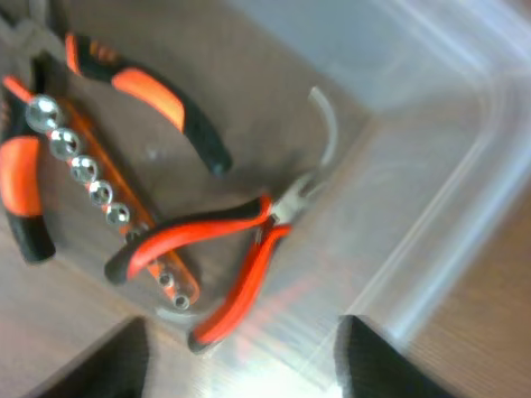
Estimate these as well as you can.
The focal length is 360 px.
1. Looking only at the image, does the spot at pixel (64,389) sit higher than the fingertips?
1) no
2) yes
1
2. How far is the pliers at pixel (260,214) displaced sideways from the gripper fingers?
Right 0.9 cm
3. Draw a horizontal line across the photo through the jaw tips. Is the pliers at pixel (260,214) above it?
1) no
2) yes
2
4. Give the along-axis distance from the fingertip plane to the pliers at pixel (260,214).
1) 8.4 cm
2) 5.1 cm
1
